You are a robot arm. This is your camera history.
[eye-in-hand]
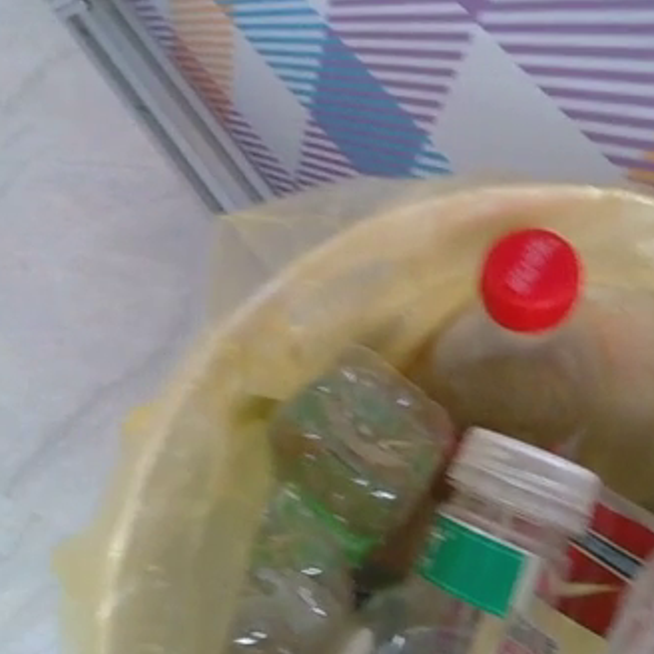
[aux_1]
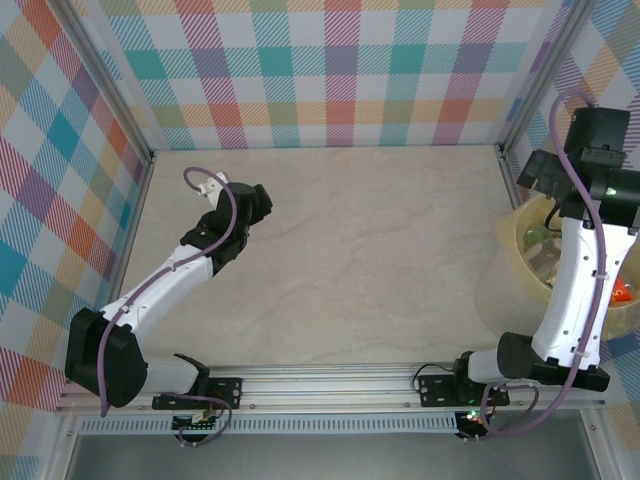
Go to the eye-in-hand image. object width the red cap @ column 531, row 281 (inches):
1.1
